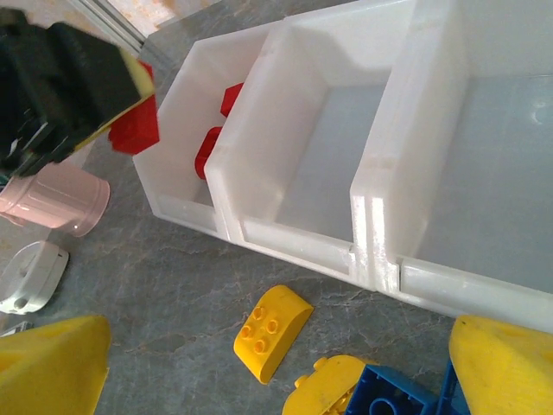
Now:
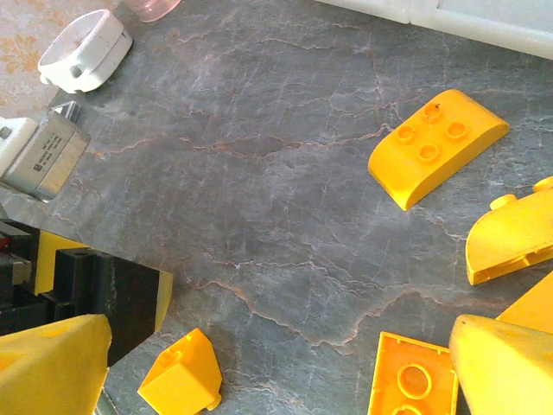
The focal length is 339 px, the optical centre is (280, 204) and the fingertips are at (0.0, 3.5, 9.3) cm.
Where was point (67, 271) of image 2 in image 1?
out of view
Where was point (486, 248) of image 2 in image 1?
out of view
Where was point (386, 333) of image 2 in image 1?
out of view
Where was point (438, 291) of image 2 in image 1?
out of view
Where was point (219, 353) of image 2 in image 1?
out of view
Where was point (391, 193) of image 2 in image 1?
[253, 373]
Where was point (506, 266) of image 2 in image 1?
out of view
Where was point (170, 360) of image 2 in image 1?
out of view
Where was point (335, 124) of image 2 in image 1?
[215, 316]
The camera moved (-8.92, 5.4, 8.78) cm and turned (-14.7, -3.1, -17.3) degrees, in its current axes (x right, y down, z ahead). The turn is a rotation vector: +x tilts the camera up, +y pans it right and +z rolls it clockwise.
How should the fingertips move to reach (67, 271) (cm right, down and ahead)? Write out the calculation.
In image 1: out of view, so can't triangulate
Estimated depth ≈ 15.8 cm
Right of the camera = (x - centre x) × depth / focal length = (67 - 280) × 15.8 / 339 = -9.9 cm
Down from the camera = (y - centre y) × depth / focal length = (271 - 204) × 15.8 / 339 = 3.1 cm
Offset = (right, down, depth) - fingertips = (-9.9, 3.1, 15.8) - (0.0, 3.5, 9.3) = (-9.9, -0.4, 6.5) cm
Would closing now pinch that exact spot? no
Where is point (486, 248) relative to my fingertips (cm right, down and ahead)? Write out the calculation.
In image 1: out of view, so can't triangulate
Estimated depth ≈ 12.5 cm
Right of the camera = (x - centre x) × depth / focal length = (486 - 280) × 12.5 / 339 = 7.6 cm
Down from the camera = (y - centre y) × depth / focal length = (248 - 204) × 12.5 / 339 = 1.6 cm
Offset = (right, down, depth) - fingertips = (7.6, 1.6, 12.5) - (0.0, 3.5, 9.3) = (7.6, -1.9, 3.2) cm
Would closing now pinch that exact spot? no
